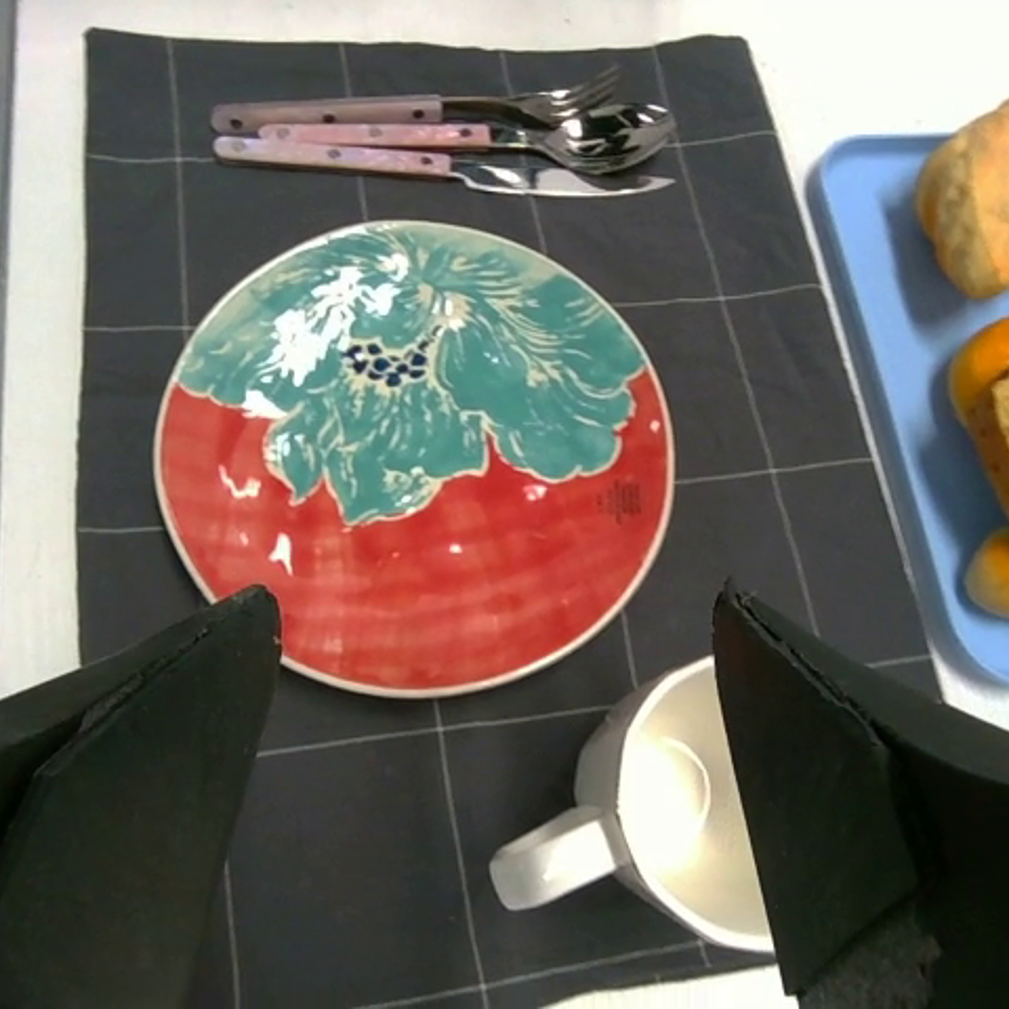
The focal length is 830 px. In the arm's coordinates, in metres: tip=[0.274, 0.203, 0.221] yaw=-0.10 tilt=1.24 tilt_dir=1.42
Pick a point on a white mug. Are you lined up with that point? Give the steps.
White mug: pixel (690, 820)
Where the gripper would land, going straight down: (433, 725)
Offset right in the image ≈ 0.102 m
Offset up in the image ≈ -0.036 m
Image right, in the arm's axes = (cos(yaw), sin(yaw)) = (cos(-0.10), sin(-0.10)) = (0.995, -0.100)
Image up, in the arm's axes = (-sin(yaw), cos(yaw)) = (0.100, 0.995)
Move = offset right × image right + offset up × image up = 0.102 × (0.995, -0.100) + (-0.036) × (0.100, 0.995) = (0.098, -0.046) m
Target = tip + move = (0.274, 0.203) + (0.098, -0.046) = (0.372, 0.157) m
Length of the move = √(0.098² + (-0.046)²) = 0.108 m
Lined up (within 0.02 m)? 0.108 ≥ 0.02, so no
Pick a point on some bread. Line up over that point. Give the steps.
Bread: pixel (999, 188)
Where the gripper would land, going straight down: (433, 725)
Offset right in the image ≈ 0.260 m
Offset up in the image ≈ 0.255 m
Image right, in the arm's axes = (cos(yaw), sin(yaw)) = (cos(-0.10), sin(-0.10)) = (0.995, -0.100)
Image up, in the arm's axes = (-sin(yaw), cos(yaw)) = (0.100, 0.995)
Move = offset right × image right + offset up × image up = 0.260 × (0.995, -0.100) + 0.255 × (0.100, 0.995) = (0.284, 0.228) m
Target = tip + move = (0.274, 0.203) + (0.284, 0.228) = (0.558, 0.431) m
Length of the move = √(0.284² + 0.228²) = 0.364 m
Lined up already (within 0.02 m)? 0.364 ≥ 0.02, so no
